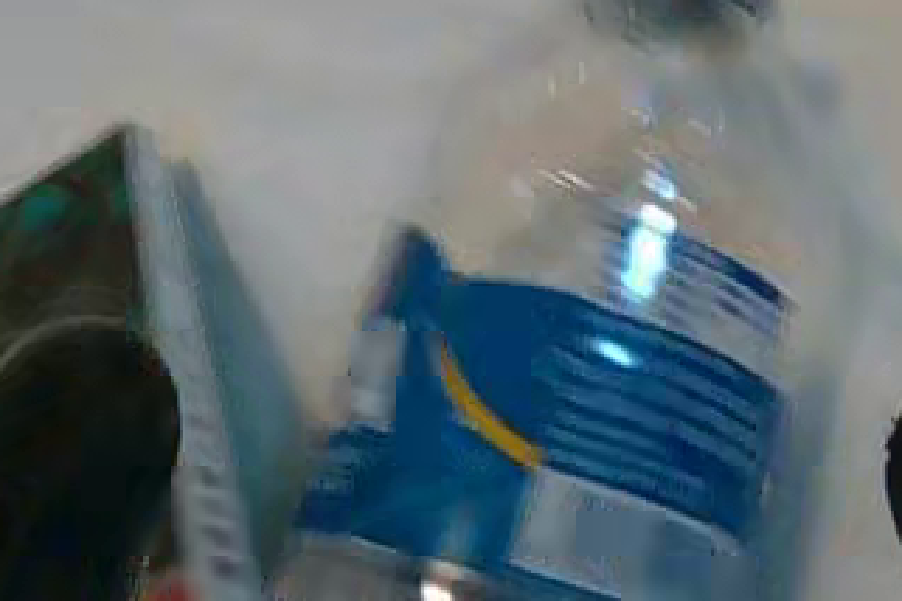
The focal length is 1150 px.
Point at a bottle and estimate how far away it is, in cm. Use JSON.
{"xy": [518, 582], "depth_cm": 14.9}
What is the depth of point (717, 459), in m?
0.155
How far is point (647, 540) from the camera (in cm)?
15.0
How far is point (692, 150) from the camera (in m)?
0.179
